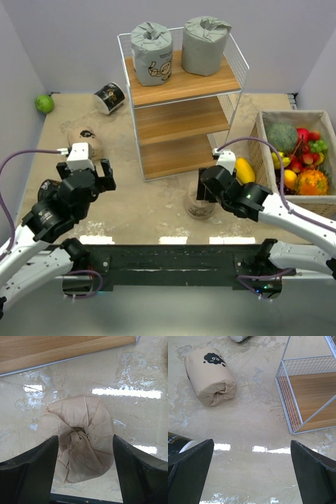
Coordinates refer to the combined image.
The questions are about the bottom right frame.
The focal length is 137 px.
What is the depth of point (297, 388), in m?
0.435
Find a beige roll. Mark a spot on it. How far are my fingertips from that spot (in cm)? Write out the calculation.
Where the fingertips would meet: at (251, 443), depth ≈ 14.8 cm
Beige roll: at (210, 376), depth ≈ 31.7 cm
Ahead = object depth - fingertip depth = 31.7 - 14.8 = 16.9 cm
Right of the fingertips ≈ -10.5 cm
Down from the fingertips ≈ -12.9 cm
Distance = sqrt(ahead^2 + right^2 + down^2) = sqrt(16.9^2 + (-10.5)^2 + (-12.9)^2) = 23.7 cm
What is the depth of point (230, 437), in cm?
37.1
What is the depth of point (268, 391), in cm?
43.3
